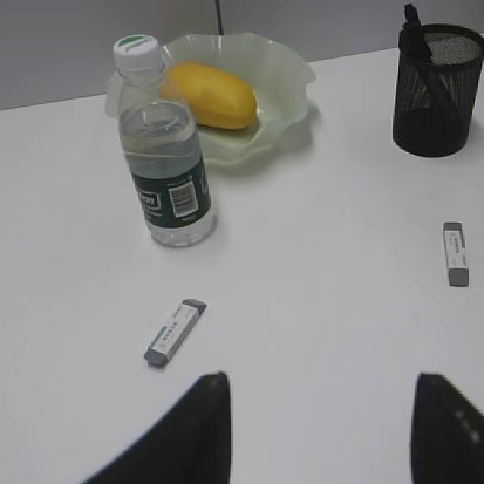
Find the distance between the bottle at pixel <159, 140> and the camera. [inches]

16.9 inches.

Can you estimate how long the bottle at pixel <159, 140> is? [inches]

6.8 inches.

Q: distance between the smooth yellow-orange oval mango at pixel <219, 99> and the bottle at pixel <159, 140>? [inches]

6.9 inches.

